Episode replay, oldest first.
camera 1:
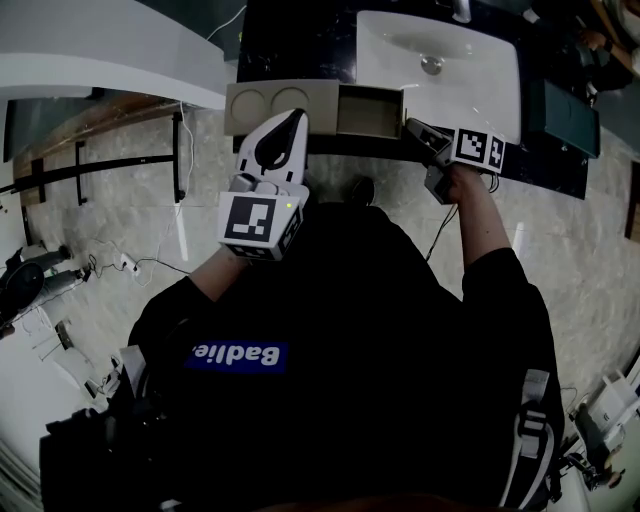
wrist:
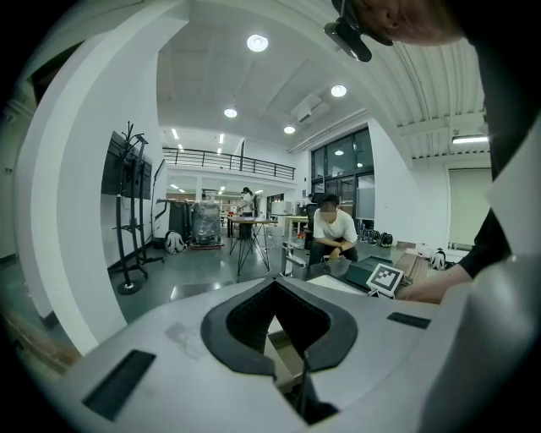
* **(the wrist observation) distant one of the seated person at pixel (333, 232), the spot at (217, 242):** The spot at (217, 242)
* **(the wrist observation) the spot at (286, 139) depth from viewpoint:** 6.46 meters
